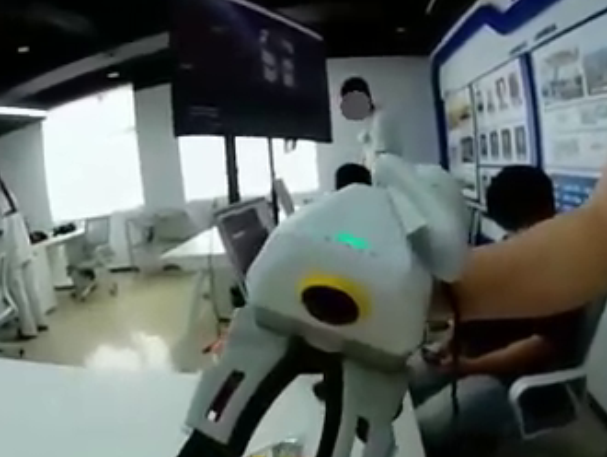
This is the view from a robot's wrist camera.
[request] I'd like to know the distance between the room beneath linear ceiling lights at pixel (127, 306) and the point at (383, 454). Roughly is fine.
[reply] Approximately 4.15 metres.
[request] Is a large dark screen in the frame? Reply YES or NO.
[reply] YES.
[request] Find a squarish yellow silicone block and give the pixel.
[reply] Not in view.
